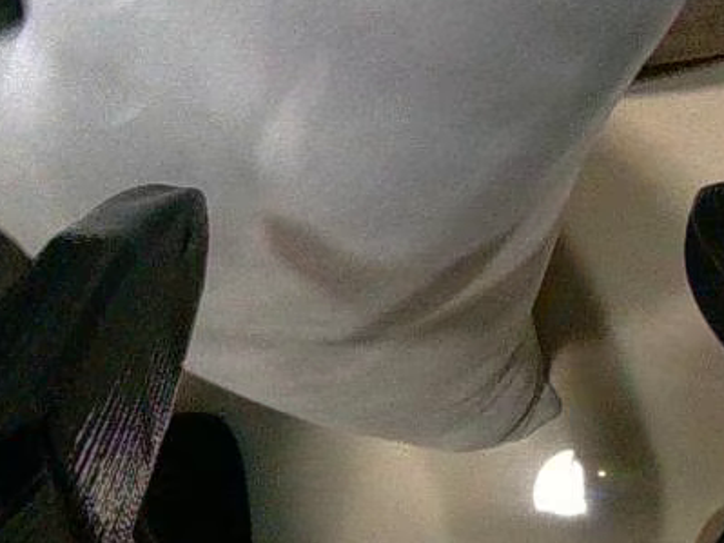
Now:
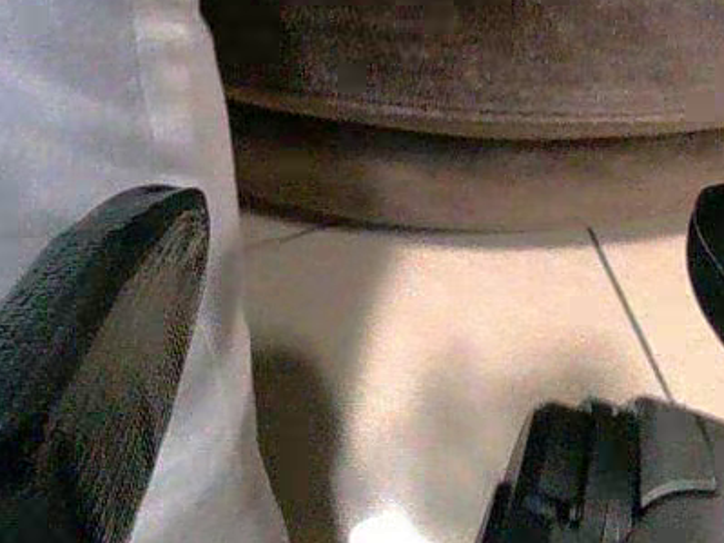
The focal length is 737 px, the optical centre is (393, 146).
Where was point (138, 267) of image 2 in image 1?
on the gripper
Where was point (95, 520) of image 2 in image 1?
on the gripper
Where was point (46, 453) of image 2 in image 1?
on the gripper
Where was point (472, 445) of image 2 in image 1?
out of view
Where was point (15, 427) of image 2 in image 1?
on the gripper
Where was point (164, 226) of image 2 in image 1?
on the gripper
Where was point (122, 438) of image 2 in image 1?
on the gripper
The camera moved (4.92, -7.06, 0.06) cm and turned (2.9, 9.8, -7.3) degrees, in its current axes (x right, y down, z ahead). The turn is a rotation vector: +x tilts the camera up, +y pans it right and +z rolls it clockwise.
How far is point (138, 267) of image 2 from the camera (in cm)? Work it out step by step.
Match in image 1: it moves with the camera, so can't triangulate
Estimated depth ≈ 7.8 cm
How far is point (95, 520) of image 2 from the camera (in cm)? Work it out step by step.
Match in image 1: it moves with the camera, so can't triangulate
Estimated depth ≈ 6.8 cm
